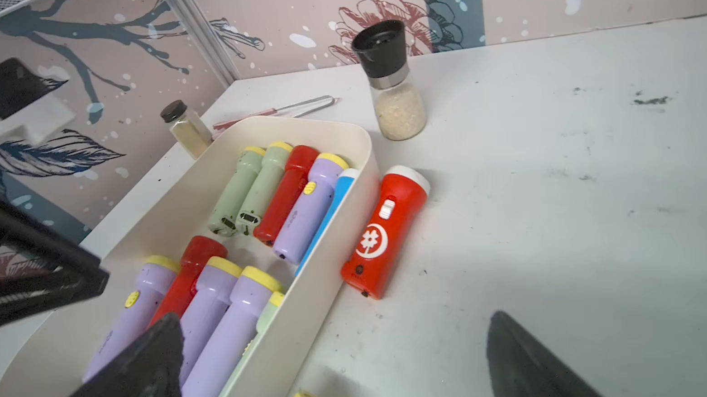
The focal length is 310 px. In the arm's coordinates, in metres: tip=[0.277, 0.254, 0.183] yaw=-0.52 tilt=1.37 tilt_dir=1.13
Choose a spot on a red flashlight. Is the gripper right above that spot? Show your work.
Red flashlight: pixel (366, 272)
Going straight down, the gripper lands: below the picture
Offset right in the picture: about -0.026 m
Offset up in the picture: about 0.102 m
Picture right, in the arm's axes = (cos(yaw), sin(yaw)) = (cos(-0.52), sin(-0.52)) = (0.868, -0.497)
Picture up, in the arm's axes = (-sin(yaw), cos(yaw)) = (0.497, 0.868)
Move = offset right * picture right + offset up * picture up = -0.026 * (0.868, -0.497) + 0.102 * (0.497, 0.868) = (0.028, 0.101) m
New position = tip + move = (0.277, 0.254) + (0.028, 0.101) = (0.305, 0.355) m
Distance to move = sqrt(0.028^2 + 0.101^2) = 0.105 m
Lined up (within 0.02 m)? 0.105 >= 0.02, so no
